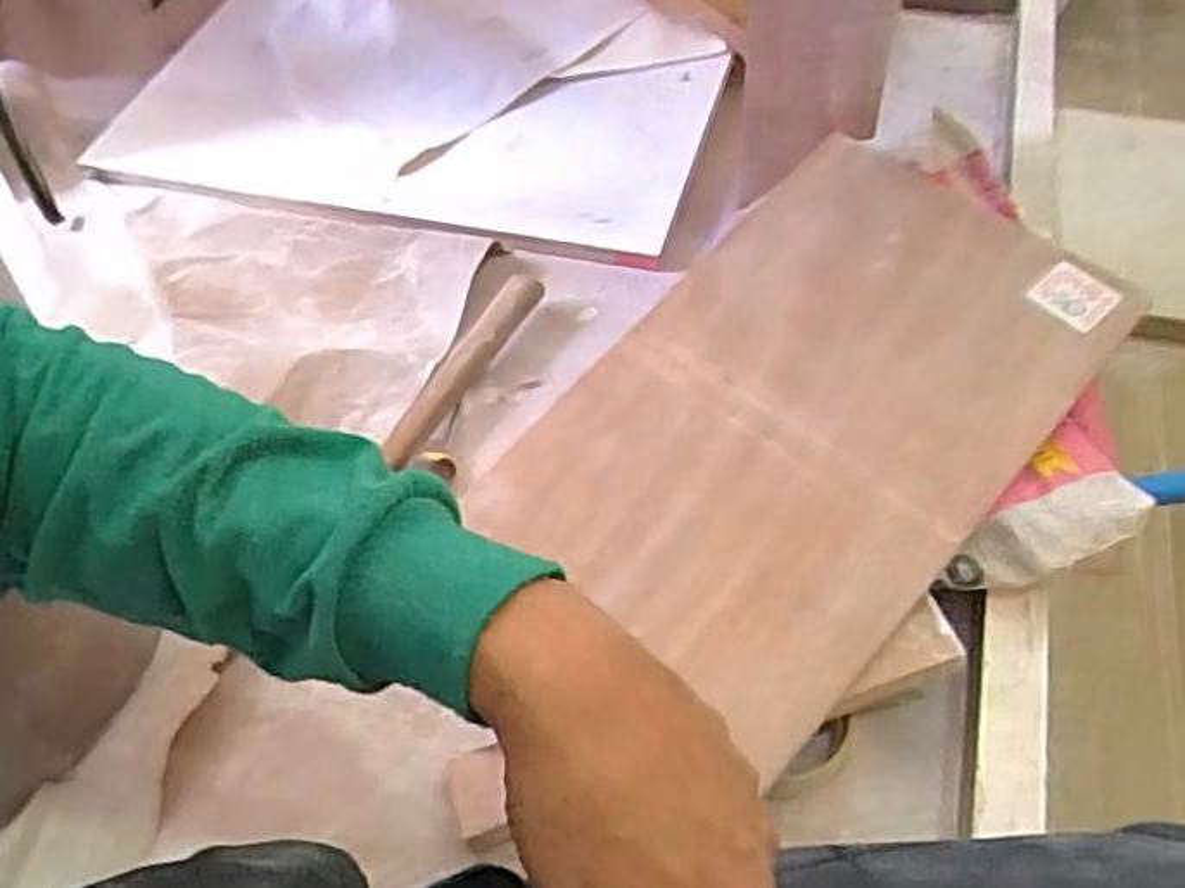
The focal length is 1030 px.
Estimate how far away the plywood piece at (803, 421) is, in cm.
66.1
